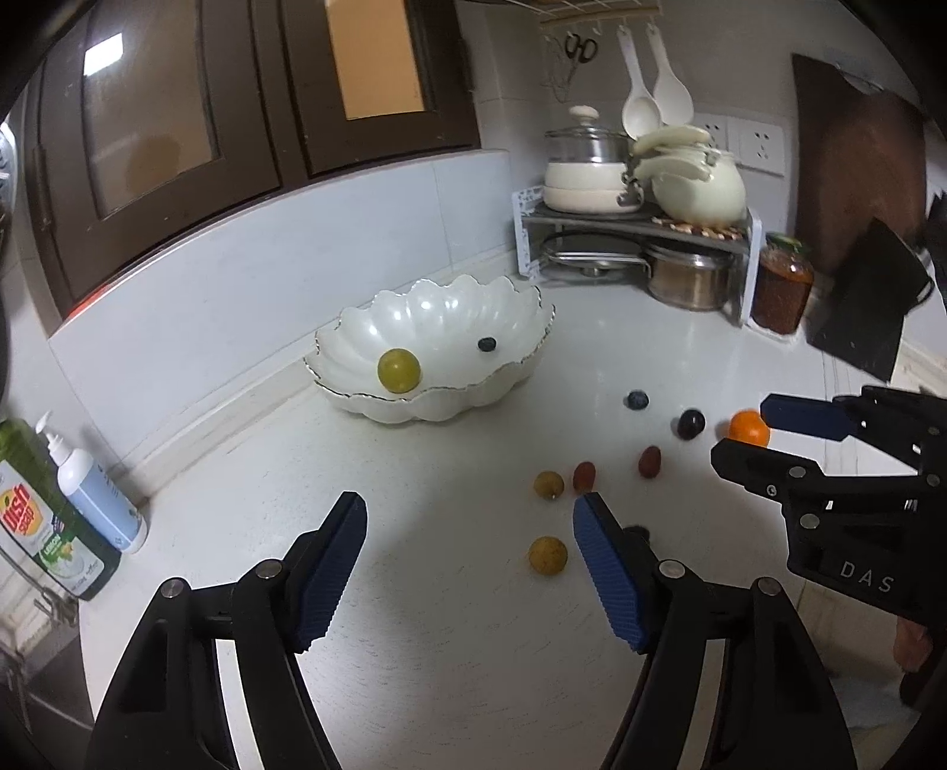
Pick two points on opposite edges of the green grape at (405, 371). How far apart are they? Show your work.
True span ≈ 4.9 cm
Edge pixels: (377, 371), (421, 371)
Apparent span = 421 - 377 = 44 px
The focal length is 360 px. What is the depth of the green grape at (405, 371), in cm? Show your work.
Depth = focal length * true span / apparent span = 360 * 4.9 / 44 = 40.1 cm
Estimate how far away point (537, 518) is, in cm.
26.6
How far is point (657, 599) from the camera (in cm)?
6.6
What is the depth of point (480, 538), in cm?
26.0
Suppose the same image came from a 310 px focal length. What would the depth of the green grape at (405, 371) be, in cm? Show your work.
Depth = focal length * true span / apparent span = 310 * 4.9 / 44 = 34.5 cm
